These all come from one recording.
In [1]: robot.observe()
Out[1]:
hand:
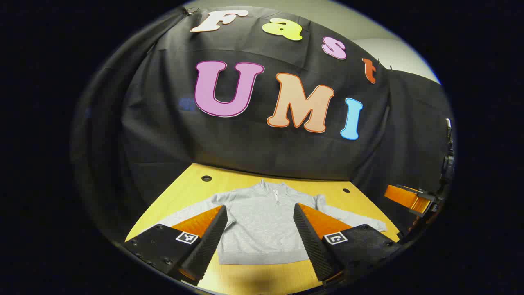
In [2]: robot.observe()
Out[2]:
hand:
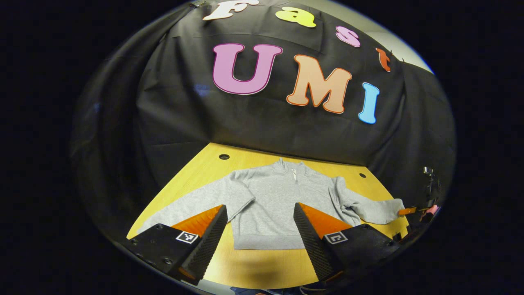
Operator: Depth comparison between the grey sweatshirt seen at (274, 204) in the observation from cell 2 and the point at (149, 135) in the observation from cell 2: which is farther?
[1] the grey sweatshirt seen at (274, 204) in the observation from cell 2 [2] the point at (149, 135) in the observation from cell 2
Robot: 2
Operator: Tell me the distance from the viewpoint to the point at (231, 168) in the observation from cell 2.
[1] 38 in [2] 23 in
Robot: 2
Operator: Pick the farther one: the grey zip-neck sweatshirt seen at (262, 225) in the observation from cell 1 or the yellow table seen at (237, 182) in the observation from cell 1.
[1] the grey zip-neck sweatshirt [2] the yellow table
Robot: 2
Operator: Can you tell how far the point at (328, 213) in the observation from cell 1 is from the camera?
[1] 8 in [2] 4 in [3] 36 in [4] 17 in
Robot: 4
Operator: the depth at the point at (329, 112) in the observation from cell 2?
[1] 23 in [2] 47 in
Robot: 1
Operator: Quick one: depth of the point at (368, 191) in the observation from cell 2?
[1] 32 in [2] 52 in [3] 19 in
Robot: 3
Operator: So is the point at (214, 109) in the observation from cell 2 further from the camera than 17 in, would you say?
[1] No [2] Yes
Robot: 2
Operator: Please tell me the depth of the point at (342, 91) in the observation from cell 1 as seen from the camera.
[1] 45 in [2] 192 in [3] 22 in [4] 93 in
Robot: 3
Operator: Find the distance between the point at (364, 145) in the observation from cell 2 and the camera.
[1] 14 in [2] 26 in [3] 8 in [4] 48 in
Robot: 2
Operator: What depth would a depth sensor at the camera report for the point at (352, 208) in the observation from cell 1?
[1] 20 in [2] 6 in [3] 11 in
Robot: 1
